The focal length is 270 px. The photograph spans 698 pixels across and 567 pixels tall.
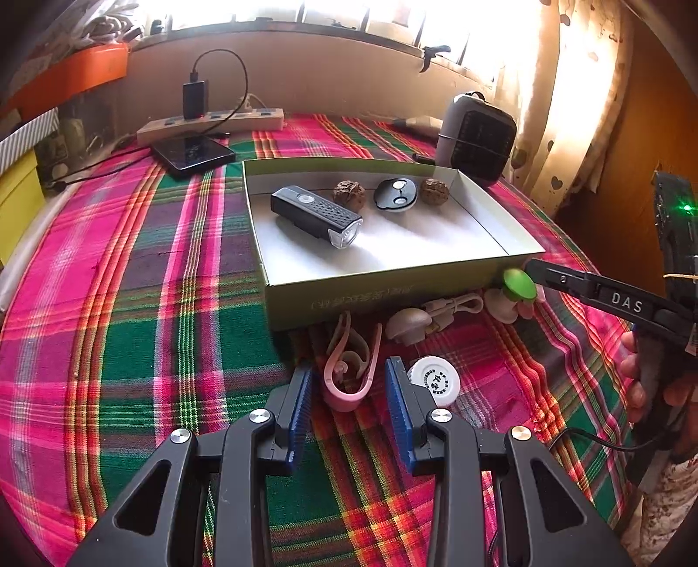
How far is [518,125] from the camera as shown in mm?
414

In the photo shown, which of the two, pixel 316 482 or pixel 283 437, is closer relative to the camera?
pixel 283 437

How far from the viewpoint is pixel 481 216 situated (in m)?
0.27

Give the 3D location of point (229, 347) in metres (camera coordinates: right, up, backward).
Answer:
(-0.062, -0.026, -0.128)

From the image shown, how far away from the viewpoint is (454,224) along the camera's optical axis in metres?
0.26

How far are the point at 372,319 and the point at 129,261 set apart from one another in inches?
6.98

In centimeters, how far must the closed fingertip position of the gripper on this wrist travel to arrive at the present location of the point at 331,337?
2.1

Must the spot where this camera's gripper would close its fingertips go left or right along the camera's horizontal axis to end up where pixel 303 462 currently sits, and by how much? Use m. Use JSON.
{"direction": "left", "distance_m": 0.020}

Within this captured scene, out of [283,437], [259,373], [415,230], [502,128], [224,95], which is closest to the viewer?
[283,437]

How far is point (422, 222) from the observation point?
24.1 centimetres

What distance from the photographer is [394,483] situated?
9.9 cm

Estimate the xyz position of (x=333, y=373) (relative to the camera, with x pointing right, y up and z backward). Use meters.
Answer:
(-0.007, -0.035, -0.119)

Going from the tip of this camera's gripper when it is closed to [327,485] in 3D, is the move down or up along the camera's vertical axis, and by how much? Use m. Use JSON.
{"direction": "down", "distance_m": 0.047}

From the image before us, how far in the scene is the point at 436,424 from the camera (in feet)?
0.24

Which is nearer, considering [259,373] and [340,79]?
[259,373]

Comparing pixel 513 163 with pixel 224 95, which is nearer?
pixel 224 95

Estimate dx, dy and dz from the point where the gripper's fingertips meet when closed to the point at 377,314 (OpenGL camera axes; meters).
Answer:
(0.017, 0.024, -0.027)

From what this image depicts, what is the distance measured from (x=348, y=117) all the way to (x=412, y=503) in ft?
2.20

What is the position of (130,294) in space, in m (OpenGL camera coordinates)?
(-0.141, 0.001, -0.131)

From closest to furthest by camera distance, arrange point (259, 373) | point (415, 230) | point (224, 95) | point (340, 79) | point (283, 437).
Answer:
point (283, 437) < point (259, 373) < point (415, 230) < point (224, 95) < point (340, 79)

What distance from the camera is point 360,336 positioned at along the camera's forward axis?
0.14 m

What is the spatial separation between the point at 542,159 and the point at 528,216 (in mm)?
581

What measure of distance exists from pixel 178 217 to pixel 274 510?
21.8 centimetres

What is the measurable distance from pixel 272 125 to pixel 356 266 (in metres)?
0.33

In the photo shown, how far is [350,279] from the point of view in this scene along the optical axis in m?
0.12

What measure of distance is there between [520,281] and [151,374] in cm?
24.0

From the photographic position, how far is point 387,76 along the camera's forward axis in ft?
1.53
